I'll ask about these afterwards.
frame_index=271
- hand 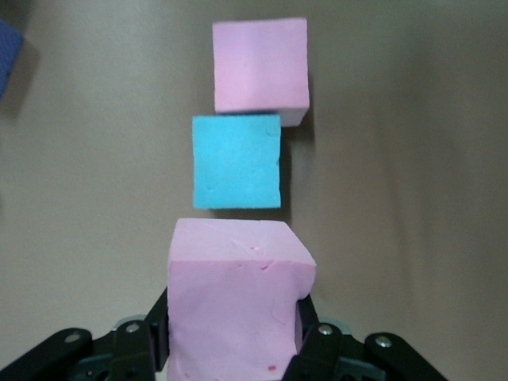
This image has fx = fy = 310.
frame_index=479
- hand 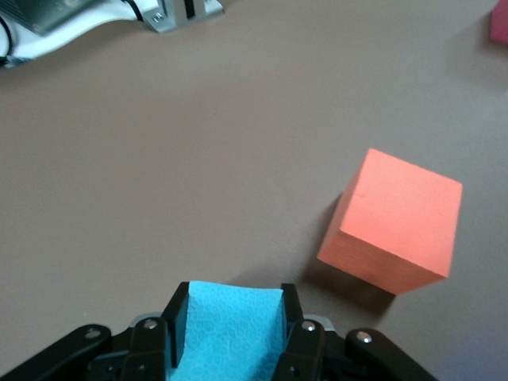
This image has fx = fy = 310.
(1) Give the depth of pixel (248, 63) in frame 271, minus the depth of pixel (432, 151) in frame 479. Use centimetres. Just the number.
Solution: -6.4
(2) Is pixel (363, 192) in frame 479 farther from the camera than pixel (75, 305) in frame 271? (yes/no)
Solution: No
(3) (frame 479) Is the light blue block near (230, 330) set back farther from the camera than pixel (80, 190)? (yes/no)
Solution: No
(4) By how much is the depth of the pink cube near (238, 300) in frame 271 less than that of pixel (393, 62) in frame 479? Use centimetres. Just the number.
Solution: 18.8
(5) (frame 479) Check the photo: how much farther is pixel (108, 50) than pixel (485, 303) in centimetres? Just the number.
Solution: 10.2
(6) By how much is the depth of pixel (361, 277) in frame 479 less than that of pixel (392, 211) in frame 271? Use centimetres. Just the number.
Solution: 6.3
